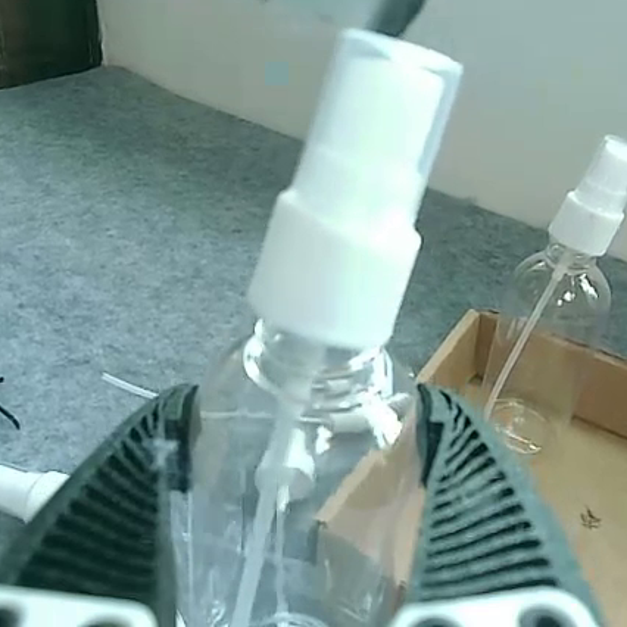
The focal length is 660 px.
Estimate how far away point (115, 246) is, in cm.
43.7
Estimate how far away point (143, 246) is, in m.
0.439
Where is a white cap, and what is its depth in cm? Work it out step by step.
Position in the image: (585, 225)
Edges: (573, 249), (626, 142)
Size in pixels = sqrt((626 - 573)^2 + (249 - 142)^2) = 119 px
Actual size ≈ 4.3 cm
Depth = focal length * actual size / size in pixels = 660 * 4.3 / 119 = 23.8 cm
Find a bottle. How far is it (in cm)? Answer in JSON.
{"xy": [555, 303], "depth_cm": 26.9}
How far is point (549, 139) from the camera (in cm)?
46.6
